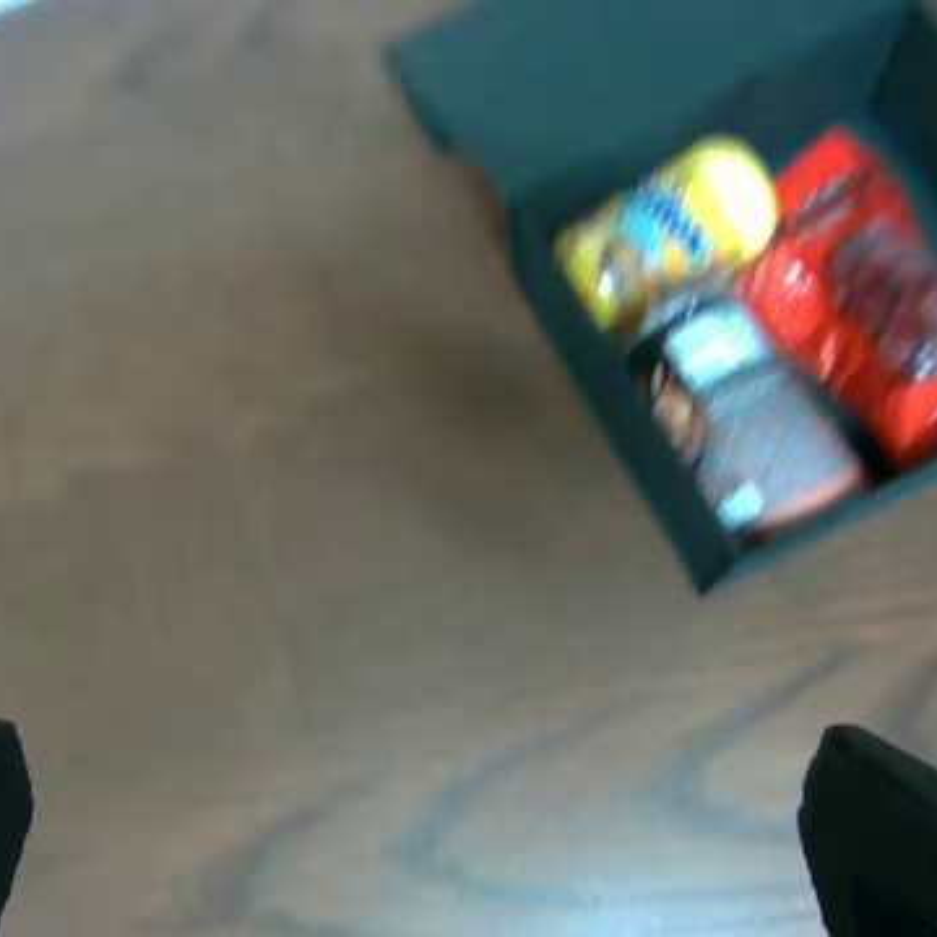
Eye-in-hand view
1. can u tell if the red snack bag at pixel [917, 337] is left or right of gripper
Going by the photo, right.
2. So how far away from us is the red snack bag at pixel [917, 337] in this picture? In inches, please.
It's about 13.1 in away.
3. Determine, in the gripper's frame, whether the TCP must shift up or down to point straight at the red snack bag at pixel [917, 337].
The gripper should go down.
